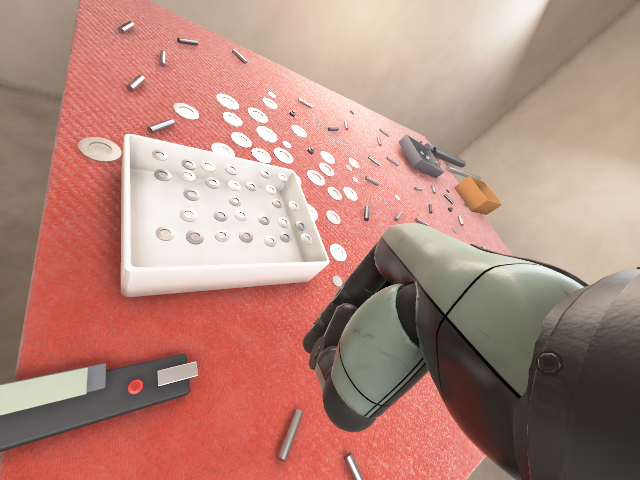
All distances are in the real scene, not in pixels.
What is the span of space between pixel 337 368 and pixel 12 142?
176.9 centimetres

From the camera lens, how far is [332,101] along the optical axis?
4.601ft

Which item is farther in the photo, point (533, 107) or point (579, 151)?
point (533, 107)

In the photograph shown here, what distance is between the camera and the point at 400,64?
1.873m

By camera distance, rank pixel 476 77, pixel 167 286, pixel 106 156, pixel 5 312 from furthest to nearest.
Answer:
pixel 476 77, pixel 5 312, pixel 106 156, pixel 167 286

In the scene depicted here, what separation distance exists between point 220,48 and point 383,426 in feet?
4.384

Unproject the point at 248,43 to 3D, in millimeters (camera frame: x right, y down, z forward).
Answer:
(-391, -1074, 1466)

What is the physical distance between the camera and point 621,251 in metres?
2.094

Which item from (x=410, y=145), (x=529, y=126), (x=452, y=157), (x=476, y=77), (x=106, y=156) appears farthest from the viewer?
(x=529, y=126)

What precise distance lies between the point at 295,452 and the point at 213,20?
1762 millimetres

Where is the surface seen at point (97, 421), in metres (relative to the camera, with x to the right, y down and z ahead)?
(-0.263, 0.215, 0.317)

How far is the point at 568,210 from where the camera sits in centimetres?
234.2

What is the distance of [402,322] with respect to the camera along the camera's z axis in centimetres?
8.4

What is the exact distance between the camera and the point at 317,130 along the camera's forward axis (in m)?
1.112

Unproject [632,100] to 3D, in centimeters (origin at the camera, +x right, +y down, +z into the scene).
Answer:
(241.4, -107.8, 207.1)

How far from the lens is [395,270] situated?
0.105m

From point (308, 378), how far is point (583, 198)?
2.928m

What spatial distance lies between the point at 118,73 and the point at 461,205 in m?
1.663

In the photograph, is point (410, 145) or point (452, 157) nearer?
point (410, 145)

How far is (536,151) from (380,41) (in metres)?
1.906

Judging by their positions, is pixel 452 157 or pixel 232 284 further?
pixel 452 157

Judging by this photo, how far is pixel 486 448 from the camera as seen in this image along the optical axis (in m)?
0.055

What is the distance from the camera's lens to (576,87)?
232.2cm
